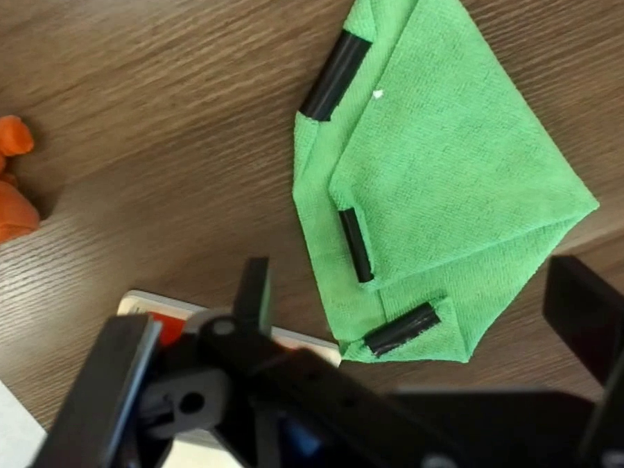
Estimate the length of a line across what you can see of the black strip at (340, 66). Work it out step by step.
Physical size ≈ 4.9 cm
Opposite edges: (312, 119), (357, 36)
Apparent size = √((357 - 312)² + (119 - 36)²) = 94 px
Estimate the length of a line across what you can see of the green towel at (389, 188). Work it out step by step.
Physical size ≈ 15.0 cm
Opposite edges: (307, 245), (522, 98)
Apparent size = √((522 - 307)² + (245 - 98)²) = 260 px
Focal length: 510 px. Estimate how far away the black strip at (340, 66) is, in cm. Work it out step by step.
Depth = focal length × physical size / apparent size = 510 × 4.9 / 94 = 26.6 cm
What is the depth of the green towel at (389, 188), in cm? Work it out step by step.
Depth = focal length × physical size / apparent size = 510 × 15.0 / 260 = 29.4 cm
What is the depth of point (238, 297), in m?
0.129
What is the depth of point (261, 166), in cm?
30.6
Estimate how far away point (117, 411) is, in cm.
8.7
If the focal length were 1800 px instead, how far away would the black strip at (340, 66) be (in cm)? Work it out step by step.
Depth = focal length × physical size / apparent size = 1800 × 4.9 / 94 = 93.8 cm
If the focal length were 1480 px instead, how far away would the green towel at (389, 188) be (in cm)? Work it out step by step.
Depth = focal length × physical size / apparent size = 1480 × 15.0 / 260 = 85.4 cm
